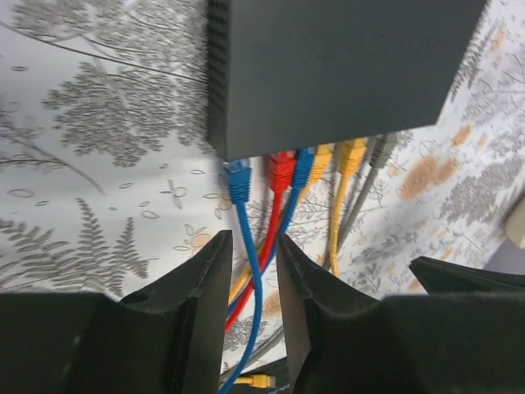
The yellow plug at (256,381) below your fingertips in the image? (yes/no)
Yes.

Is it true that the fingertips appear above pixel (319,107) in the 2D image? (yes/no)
No.

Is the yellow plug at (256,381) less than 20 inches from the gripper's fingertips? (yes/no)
Yes.

